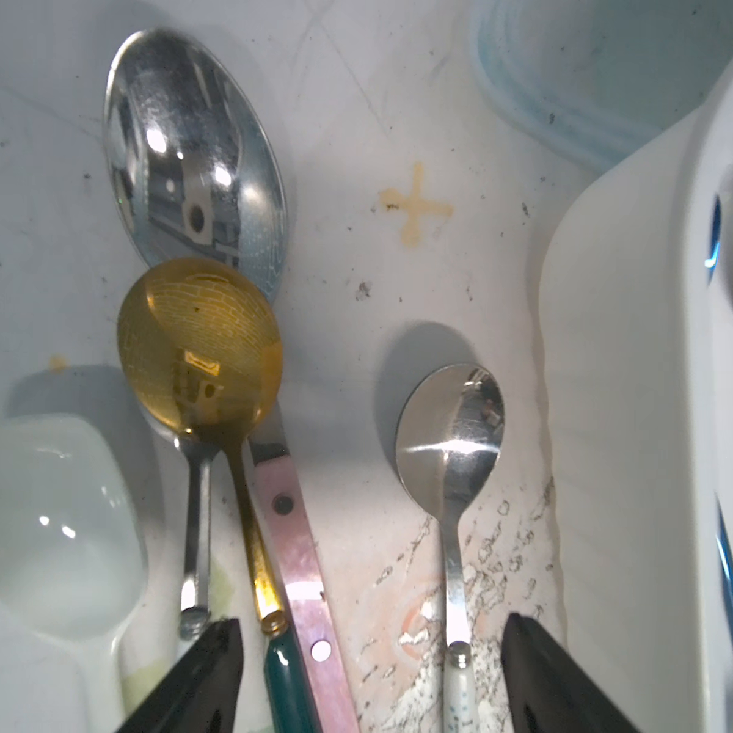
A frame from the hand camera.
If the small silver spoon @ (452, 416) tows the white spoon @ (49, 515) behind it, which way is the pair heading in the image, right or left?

right

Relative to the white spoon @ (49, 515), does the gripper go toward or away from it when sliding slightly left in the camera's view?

toward

